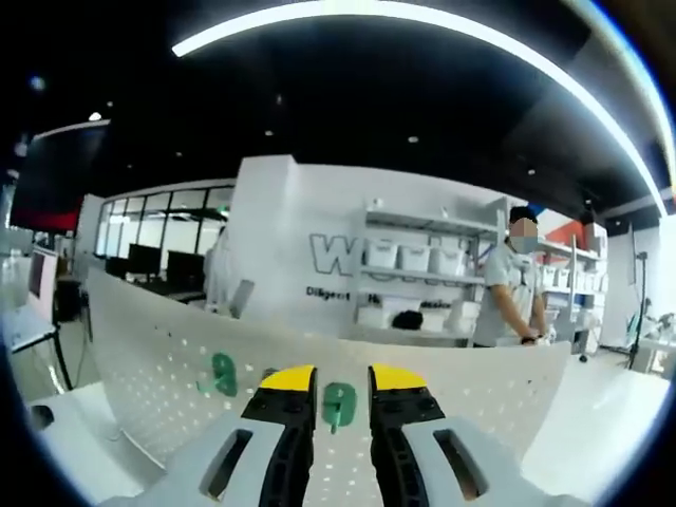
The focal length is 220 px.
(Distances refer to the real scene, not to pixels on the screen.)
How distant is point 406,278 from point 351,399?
254.1 centimetres

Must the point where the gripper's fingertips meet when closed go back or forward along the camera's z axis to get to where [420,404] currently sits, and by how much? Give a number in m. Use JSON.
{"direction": "back", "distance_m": 0.061}

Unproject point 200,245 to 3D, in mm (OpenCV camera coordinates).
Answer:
(-2468, -283, 3335)

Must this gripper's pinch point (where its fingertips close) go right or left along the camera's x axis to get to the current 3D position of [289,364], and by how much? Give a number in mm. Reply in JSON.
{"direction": "left", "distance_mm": 52}

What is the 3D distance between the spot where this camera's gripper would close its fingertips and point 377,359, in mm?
32

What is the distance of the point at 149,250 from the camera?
208.3cm

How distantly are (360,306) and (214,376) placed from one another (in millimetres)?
2485

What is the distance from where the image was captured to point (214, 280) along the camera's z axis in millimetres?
2313

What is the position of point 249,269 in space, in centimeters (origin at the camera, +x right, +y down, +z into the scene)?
(-107.7, 9.4, 246.5)

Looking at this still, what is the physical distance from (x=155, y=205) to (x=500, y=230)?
19.787 ft

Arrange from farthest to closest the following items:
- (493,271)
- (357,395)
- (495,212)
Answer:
(495,212) > (493,271) > (357,395)

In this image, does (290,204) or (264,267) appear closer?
(264,267)

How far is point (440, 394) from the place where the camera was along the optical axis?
0.144 m

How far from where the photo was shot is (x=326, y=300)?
2.634 meters

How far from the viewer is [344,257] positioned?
8.703 feet

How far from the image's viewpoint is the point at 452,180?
258.5 centimetres

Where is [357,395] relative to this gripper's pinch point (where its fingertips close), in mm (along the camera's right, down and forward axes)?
(1, 48, 23)

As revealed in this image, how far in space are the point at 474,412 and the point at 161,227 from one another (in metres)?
5.171

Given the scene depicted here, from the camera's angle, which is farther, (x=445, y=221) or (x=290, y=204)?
(x=290, y=204)

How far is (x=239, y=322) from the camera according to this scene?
6.45 inches

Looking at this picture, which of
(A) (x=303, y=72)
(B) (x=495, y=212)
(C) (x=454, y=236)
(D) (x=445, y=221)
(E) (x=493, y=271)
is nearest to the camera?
(E) (x=493, y=271)

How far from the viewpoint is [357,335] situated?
239.0 cm

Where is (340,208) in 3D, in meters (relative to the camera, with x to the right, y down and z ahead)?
(-0.017, -0.651, 2.691)

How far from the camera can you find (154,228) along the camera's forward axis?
3.488m

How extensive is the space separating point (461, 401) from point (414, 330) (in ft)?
6.569

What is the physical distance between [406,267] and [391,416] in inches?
79.89
